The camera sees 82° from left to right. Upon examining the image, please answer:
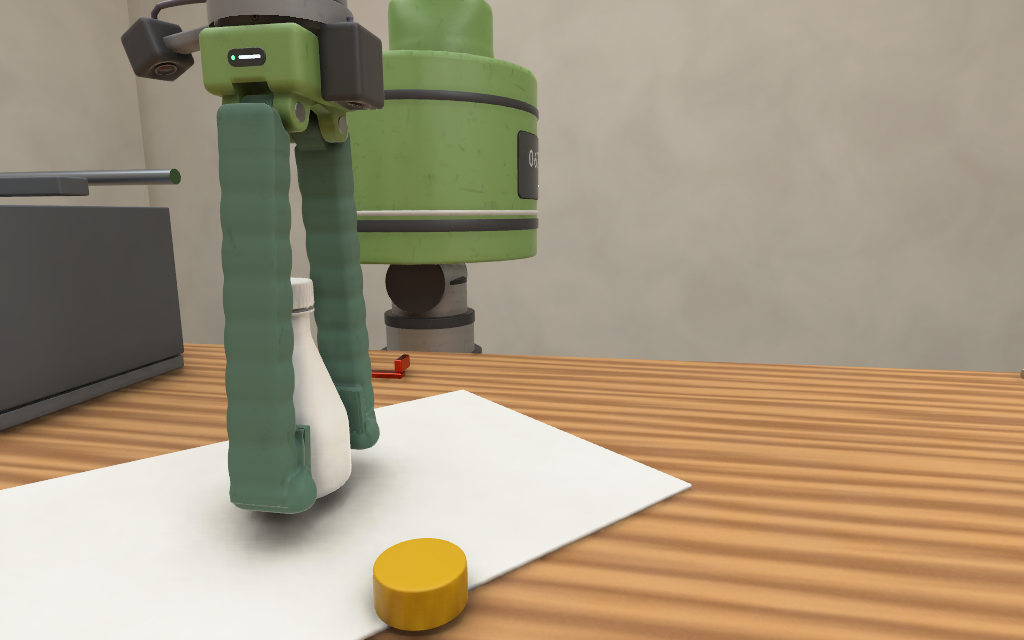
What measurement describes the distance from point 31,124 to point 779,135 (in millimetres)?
2972

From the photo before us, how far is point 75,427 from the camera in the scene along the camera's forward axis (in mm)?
481

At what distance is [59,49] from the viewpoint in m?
2.400

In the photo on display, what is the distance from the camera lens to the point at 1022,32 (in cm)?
225.0

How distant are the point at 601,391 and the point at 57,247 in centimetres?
49.7

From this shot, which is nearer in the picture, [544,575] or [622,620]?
[622,620]

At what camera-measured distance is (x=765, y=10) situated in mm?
2384

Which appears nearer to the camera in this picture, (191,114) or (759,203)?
(759,203)

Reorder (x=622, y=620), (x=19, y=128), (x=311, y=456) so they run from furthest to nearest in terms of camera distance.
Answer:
(x=19, y=128) → (x=311, y=456) → (x=622, y=620)

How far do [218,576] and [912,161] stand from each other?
9.339 ft

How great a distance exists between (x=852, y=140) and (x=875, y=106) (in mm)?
149

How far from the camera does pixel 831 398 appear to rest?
544mm

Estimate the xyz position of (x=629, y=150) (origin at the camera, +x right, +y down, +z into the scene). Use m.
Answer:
(0.509, -0.734, 2.566)

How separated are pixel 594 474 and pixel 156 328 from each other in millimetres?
496

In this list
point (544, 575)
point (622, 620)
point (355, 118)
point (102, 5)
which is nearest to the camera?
point (622, 620)

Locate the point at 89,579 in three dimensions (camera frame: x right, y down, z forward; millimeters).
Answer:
(-196, 120, 274)

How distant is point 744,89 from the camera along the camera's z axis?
2.448 meters

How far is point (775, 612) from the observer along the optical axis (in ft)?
0.832

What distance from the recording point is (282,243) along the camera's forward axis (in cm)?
28.1

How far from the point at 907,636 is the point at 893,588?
0.112 ft

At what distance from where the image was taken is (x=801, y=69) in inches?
94.45

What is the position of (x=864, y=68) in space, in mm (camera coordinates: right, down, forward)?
(1404, -1002, 2360)

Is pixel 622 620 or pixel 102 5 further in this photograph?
pixel 102 5
